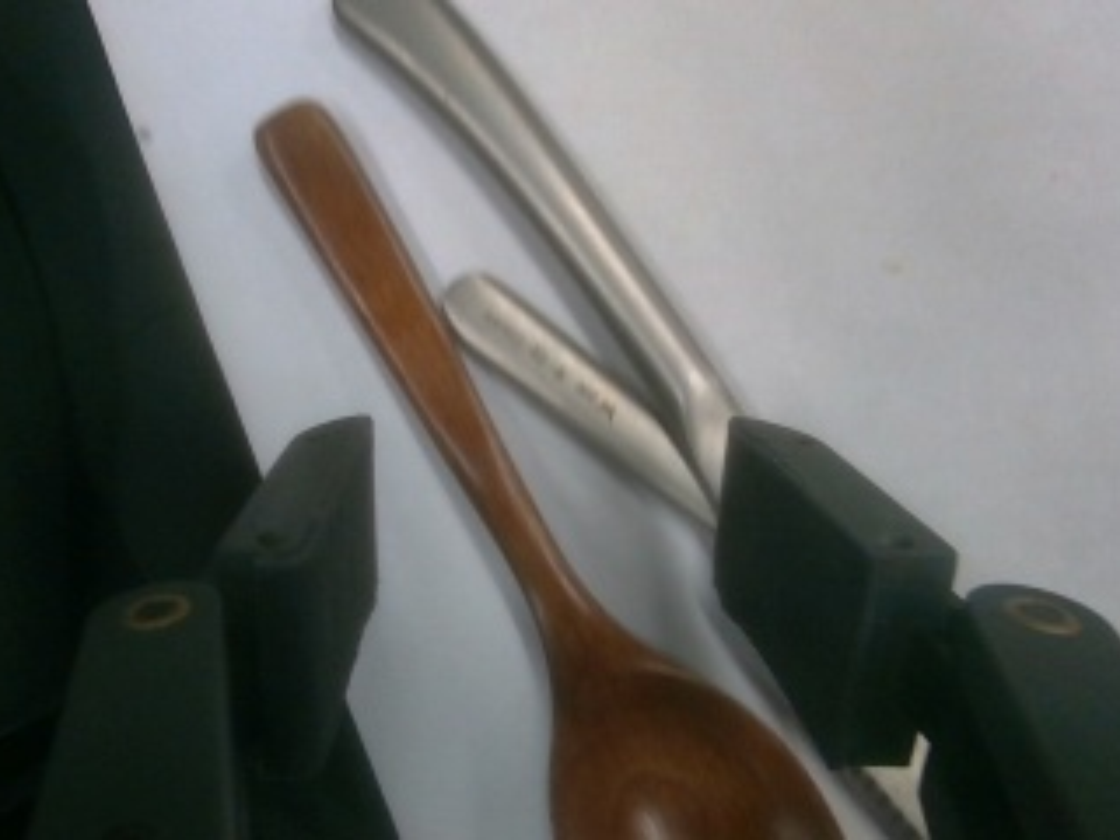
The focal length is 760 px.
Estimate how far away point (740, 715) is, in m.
0.120
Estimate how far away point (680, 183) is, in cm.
14.3
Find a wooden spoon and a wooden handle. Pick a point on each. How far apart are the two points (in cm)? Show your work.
Wooden spoon: at (673, 771), depth ≈ 11.6 cm
Wooden handle: at (306, 152), depth ≈ 14.5 cm
Difference across the image ≈ 12.2 cm
Depth difference = 14.5 − 11.6 = 2.9 cm
Distance = √(difference across the image² + depth difference²) = √(12.2² + 2.9²) = 12.5 cm
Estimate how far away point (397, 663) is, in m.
0.138
